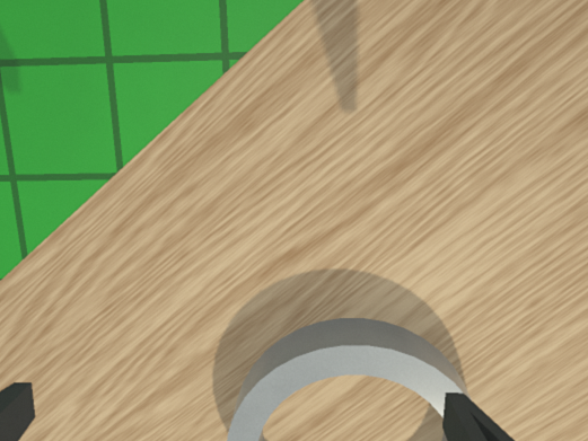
<question>What's the distance from my viewpoint to the spot at (498, 76) in inches?</question>
<answer>7.8 inches</answer>
<question>What's the distance from my viewpoint to the spot at (182, 229) in inches?</question>
<answer>8.5 inches</answer>
<question>What's the distance from my viewpoint to the spot at (10, 106) in inches?</question>
<answer>8.2 inches</answer>
<question>What's the distance from my viewpoint to the spot at (225, 218) in inches?</question>
<answer>8.5 inches</answer>
<question>What's the distance from my viewpoint to the spot at (8, 26) in inches?</question>
<answer>8.0 inches</answer>
<question>What's the distance from my viewpoint to the spot at (301, 317) in inches?</question>
<answer>8.8 inches</answer>
<question>What's the depth to the spot at (262, 329) in inches?</question>
<answer>8.9 inches</answer>
<question>If you stretched a string from the spot at (8, 26) straight to the spot at (498, 76), how long would it be in inches?</question>
<answer>7.0 inches</answer>
